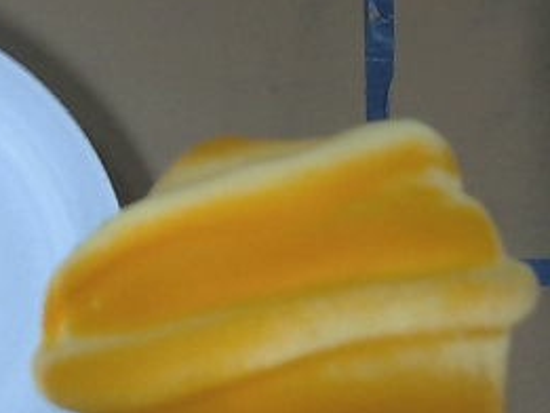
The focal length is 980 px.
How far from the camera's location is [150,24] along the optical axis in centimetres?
33.6

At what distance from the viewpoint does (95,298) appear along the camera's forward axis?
12.2 centimetres

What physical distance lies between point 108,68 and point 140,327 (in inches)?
9.19

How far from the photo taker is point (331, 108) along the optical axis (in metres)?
0.341

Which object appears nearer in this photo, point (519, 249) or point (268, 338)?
point (268, 338)

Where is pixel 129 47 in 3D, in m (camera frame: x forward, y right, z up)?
(0.337, -0.050, 0.055)

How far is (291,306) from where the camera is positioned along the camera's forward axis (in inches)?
4.38

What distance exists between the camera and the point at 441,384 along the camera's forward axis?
0.114 metres

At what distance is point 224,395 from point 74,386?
0.067ft

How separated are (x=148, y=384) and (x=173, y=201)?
0.92 inches

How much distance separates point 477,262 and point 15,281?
25.5cm

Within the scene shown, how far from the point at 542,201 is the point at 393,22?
3.20 inches

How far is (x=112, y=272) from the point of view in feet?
0.399

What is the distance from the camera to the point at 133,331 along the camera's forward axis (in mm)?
118

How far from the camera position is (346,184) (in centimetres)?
11.8

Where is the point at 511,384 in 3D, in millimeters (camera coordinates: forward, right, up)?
(357, 84, -64)

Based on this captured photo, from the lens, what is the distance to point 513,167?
34.5 cm

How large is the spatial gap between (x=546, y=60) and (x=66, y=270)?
25.2 cm

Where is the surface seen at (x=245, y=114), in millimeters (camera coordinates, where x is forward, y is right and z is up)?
(341, -10, 32)

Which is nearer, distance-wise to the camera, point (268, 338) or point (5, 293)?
point (268, 338)
